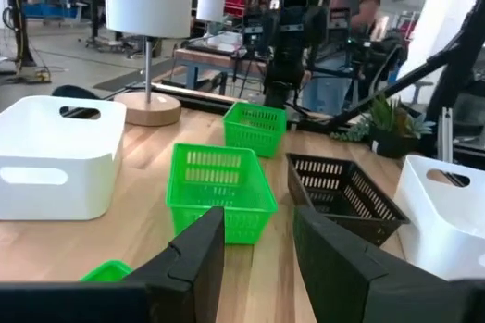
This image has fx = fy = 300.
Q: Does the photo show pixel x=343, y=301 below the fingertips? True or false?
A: true
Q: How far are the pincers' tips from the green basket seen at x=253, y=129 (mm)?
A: 441 millimeters
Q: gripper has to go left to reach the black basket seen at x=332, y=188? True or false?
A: false
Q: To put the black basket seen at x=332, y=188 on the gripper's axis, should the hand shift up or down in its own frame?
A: down
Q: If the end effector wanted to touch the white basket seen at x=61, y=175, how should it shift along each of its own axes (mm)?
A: 194 millimeters to the left, 58 millimeters down, 195 millimeters forward
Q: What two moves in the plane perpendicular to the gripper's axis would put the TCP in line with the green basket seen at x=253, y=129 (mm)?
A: 20 millimeters to the right, 62 millimeters down
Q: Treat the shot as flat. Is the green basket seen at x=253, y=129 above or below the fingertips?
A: above
